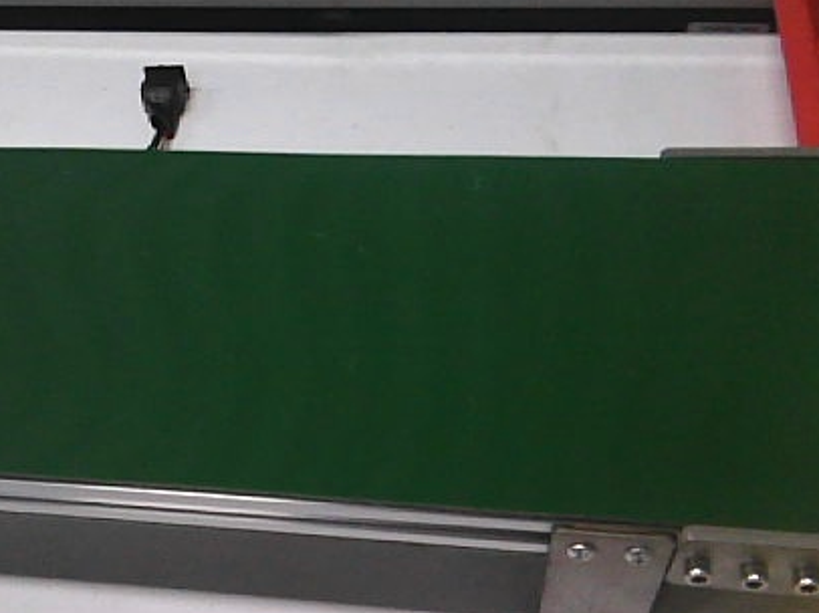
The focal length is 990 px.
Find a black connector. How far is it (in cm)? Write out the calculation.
Pixel: (166, 89)
Opposite edges: (164, 68), (169, 138)
Apparent size = √((169 - 164)² + (138 - 68)²) = 70 px
Actual size ≈ 3.4 cm
Distance = focal length · actual size / apparent size = 990 · 3.4 / 70 = 48.1 cm
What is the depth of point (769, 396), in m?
0.294
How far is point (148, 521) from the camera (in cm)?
31.0
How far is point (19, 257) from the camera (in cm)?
36.1
